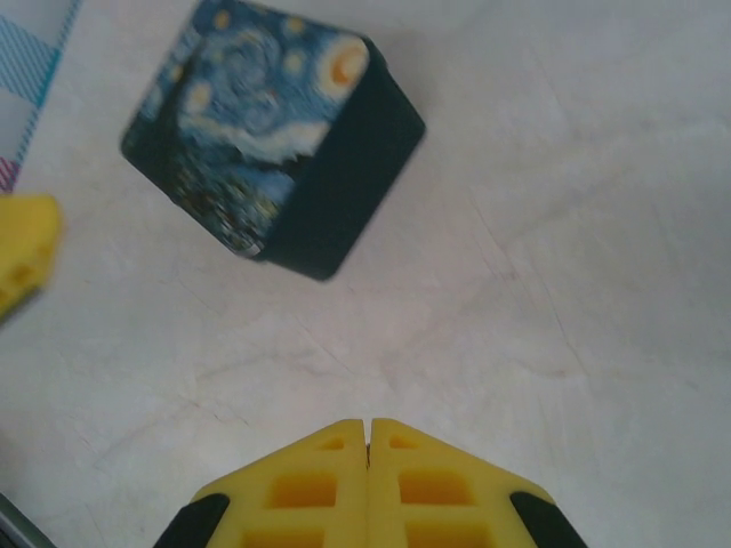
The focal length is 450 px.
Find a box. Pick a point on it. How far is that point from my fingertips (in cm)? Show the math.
Where the fingertips would meet: at (367, 444), depth ≈ 9.3 cm
Box: at (274, 148), depth ≈ 23.7 cm
Ahead = object depth - fingertip depth = 23.7 - 9.3 = 14.4 cm
Right of the fingertips ≈ -4.7 cm
Down from the fingertips ≈ -10.2 cm
Distance = sqrt(ahead^2 + right^2 + down^2) = sqrt(14.4^2 + (-4.7)^2 + (-10.2)^2) = 18.3 cm
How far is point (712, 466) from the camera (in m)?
0.179
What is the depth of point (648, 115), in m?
0.221
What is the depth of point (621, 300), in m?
0.208
